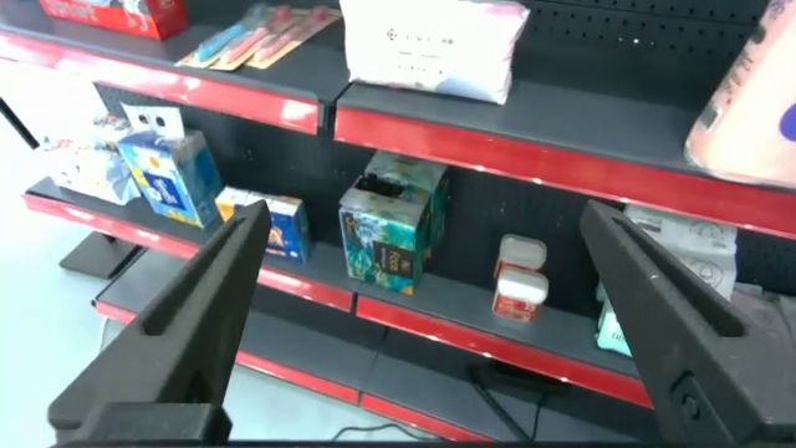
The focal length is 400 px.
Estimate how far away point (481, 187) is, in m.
0.812
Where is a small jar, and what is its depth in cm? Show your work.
Position in the image: (520, 291)
Opposite edges: (496, 289), (544, 300)
Size in the image = sqrt((544 - 496)^2 + (300 - 289)^2) = 49 px
True size: about 8.0 cm
Depth = focal length * true size / size in the image = 400 * 8.0 / 49 = 65.3 cm
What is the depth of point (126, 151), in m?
0.746
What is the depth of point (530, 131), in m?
0.438
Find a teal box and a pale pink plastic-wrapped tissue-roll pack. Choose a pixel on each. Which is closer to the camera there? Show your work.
Teal box: pixel (172, 167), depth: about 72.8 cm
Pale pink plastic-wrapped tissue-roll pack: pixel (424, 45), depth: about 44.6 cm
Comparison: 44.6 < 72.8
Answer: pale pink plastic-wrapped tissue-roll pack
